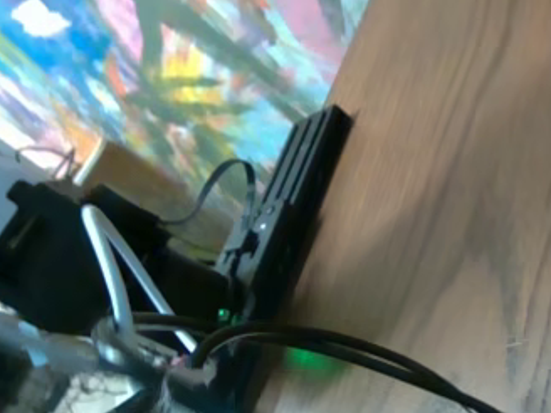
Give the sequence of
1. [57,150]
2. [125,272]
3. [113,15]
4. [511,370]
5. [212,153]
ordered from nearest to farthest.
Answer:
[511,370], [125,272], [113,15], [212,153], [57,150]

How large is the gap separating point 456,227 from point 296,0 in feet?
2.271

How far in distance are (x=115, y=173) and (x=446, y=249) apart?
1410 millimetres

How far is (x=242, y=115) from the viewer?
122.9 cm

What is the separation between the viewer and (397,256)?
0.326 meters

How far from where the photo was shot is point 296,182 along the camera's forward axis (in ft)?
1.486

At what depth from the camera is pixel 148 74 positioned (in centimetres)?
123.7

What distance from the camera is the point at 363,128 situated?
0.454 meters

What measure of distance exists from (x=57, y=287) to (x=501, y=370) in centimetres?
23.2

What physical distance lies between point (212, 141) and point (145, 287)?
1053mm

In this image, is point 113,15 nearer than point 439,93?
No

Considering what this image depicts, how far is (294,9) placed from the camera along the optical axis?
91.2 cm

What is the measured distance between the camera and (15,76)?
145.1 cm

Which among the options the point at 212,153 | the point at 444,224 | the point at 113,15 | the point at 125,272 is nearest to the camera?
the point at 444,224

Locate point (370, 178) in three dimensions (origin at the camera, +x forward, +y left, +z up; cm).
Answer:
(40.1, -7.1, 2.0)

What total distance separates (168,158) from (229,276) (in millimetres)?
1159

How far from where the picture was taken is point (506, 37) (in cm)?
36.1

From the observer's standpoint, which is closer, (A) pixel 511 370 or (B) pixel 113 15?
(A) pixel 511 370

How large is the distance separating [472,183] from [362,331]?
0.108 meters

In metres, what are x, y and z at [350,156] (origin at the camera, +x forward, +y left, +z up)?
(0.446, -0.062, 0.040)

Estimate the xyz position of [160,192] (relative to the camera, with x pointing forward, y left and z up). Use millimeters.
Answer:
(1672, 326, 39)

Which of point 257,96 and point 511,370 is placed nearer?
point 511,370

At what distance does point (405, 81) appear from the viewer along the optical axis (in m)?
0.444
